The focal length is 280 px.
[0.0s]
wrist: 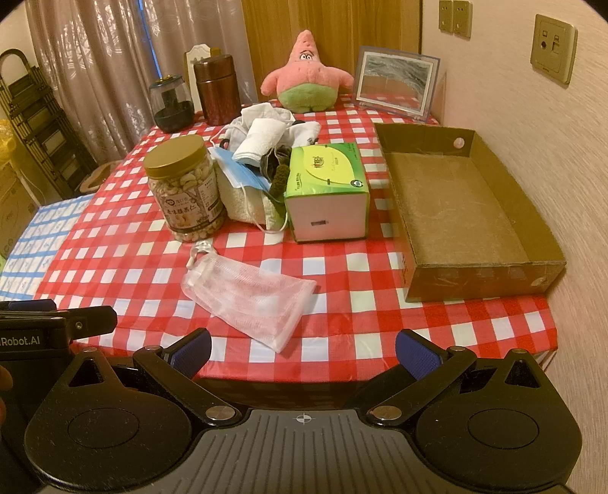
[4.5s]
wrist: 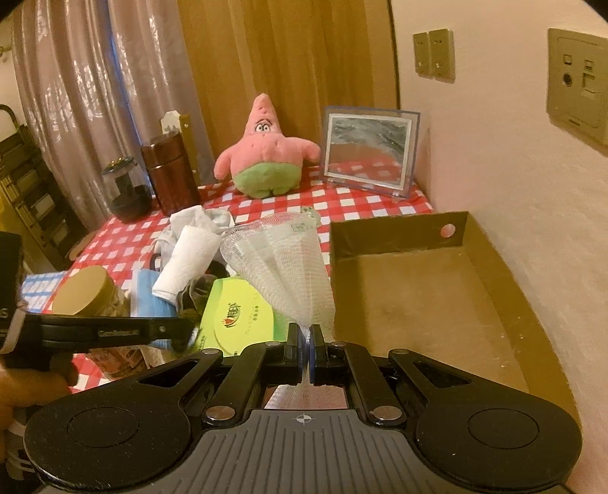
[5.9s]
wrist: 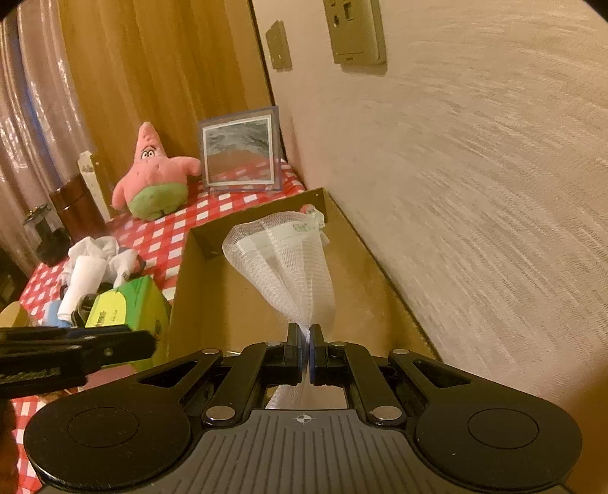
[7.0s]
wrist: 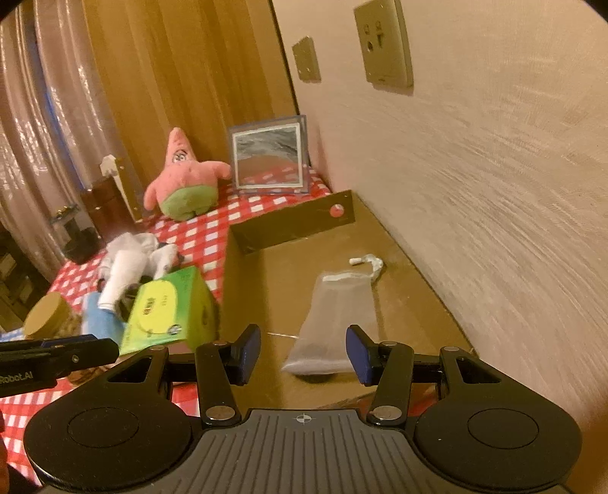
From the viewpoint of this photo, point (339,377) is twenty-eight centimetres away.
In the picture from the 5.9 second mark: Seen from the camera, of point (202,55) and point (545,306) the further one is point (202,55).
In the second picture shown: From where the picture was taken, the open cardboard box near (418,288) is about thirty-six centimetres away.
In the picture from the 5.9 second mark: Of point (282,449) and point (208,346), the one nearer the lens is point (282,449).
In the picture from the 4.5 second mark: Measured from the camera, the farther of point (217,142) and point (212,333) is point (217,142).
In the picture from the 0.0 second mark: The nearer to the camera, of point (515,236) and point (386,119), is point (515,236).
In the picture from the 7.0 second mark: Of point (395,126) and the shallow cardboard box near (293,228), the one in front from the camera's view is point (395,126).
